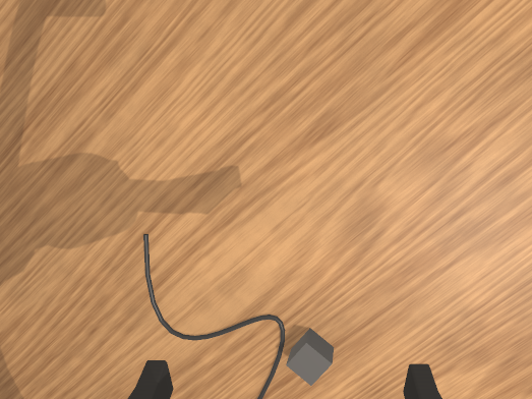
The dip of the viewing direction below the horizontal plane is 75 deg.
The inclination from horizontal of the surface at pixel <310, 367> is 0 deg.
